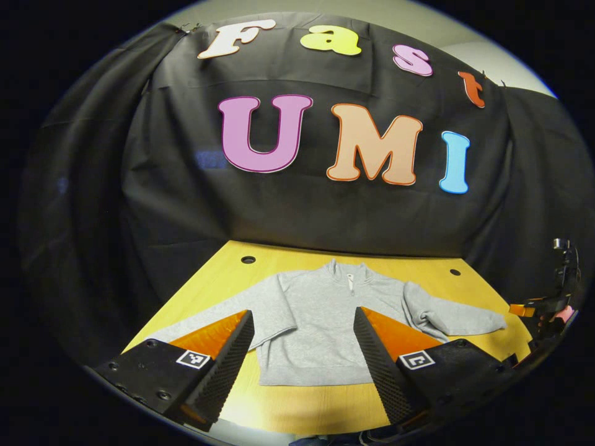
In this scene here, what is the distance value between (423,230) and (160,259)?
1063 millimetres

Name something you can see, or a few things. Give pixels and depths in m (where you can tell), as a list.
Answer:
- grey zip-neck sweatshirt [319, 321]: 0.408 m
- yellow table [295, 406]

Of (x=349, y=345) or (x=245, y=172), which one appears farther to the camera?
(x=245, y=172)

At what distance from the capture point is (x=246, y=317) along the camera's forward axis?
0.127 meters

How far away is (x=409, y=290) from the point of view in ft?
1.565

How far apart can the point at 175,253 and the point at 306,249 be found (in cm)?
53.6

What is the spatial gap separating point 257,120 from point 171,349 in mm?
662

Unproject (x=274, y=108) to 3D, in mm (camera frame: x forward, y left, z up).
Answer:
(527, 78, 412)

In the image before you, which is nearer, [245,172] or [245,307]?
[245,307]

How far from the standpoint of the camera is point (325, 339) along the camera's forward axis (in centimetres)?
35.3

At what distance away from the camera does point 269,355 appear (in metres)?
0.308

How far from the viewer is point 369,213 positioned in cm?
65.6

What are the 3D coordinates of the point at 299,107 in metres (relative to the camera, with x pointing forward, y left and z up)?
(0.515, 0.000, 0.404)

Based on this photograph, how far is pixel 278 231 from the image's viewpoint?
72.6cm

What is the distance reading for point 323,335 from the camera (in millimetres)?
365

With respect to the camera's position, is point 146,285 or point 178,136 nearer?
point 178,136

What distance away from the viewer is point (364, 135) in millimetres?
542

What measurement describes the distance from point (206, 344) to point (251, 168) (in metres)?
0.619
